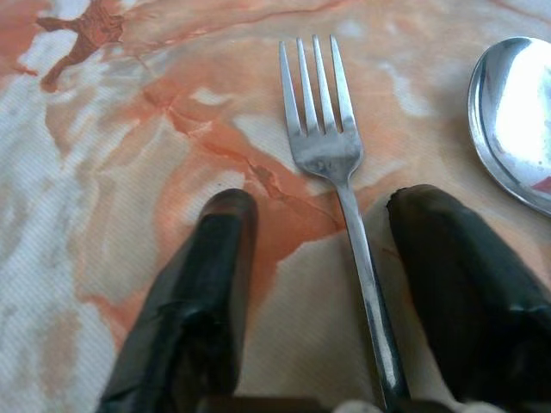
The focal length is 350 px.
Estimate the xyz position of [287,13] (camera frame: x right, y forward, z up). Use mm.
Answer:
(5, 159, 89)

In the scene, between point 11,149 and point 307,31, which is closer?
point 11,149

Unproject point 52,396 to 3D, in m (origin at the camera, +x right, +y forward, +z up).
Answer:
(-0.056, 0.086, -0.048)

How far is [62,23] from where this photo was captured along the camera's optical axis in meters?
0.17

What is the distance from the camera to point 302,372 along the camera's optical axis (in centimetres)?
8.5

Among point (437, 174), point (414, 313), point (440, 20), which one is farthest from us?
point (440, 20)

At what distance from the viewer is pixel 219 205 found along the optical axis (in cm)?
9.6

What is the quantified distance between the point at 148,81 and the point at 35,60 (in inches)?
2.26

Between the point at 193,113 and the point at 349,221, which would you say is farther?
the point at 193,113

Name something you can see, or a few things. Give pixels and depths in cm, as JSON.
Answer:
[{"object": "spoon", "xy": [516, 120], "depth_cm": 10.3}, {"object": "fork", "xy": [331, 163], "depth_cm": 11.2}]

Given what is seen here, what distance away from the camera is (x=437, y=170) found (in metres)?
0.11

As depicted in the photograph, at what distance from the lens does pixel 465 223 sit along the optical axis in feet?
0.24

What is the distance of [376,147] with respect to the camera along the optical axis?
0.12 m

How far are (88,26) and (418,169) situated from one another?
0.16 metres

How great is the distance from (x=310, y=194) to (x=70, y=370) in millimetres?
82

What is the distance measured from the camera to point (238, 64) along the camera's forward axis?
14.3cm

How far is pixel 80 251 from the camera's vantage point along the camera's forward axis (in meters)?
0.10

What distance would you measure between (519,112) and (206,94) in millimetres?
107
